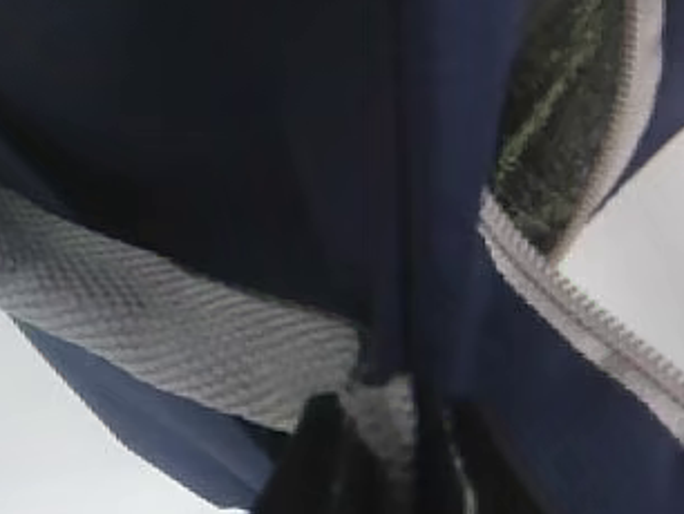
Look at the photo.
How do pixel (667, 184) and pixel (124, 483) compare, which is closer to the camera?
pixel (124, 483)
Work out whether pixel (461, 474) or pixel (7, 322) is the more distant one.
pixel (7, 322)
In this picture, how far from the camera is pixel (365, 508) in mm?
101
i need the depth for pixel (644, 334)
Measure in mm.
353
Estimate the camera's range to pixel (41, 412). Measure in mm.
286
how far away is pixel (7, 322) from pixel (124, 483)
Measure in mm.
54
